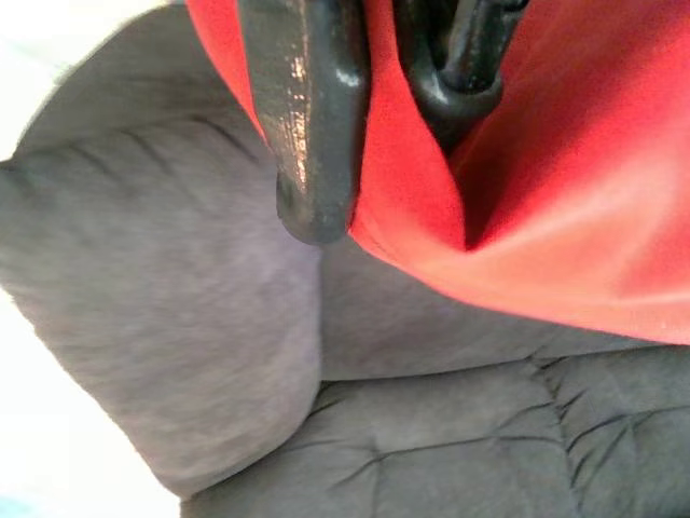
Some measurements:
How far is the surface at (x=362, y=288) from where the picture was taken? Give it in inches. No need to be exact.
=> 22
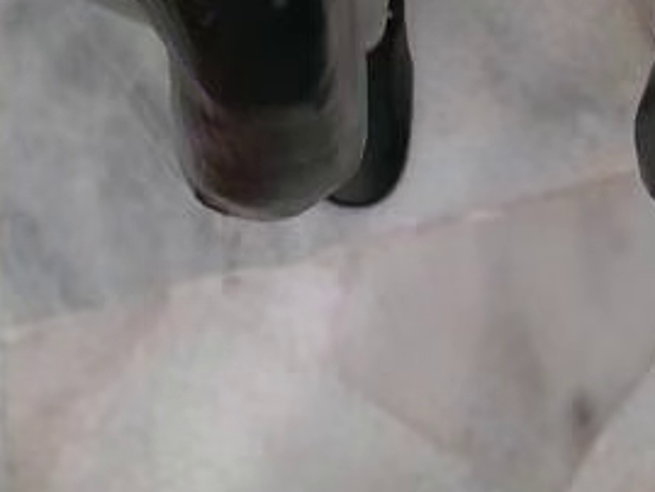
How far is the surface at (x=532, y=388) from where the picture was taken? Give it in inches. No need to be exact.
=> 24
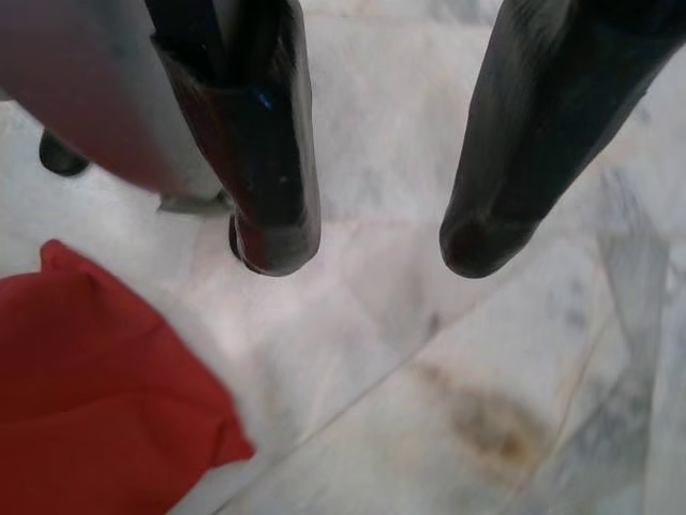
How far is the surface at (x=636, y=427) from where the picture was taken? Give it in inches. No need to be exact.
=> 25
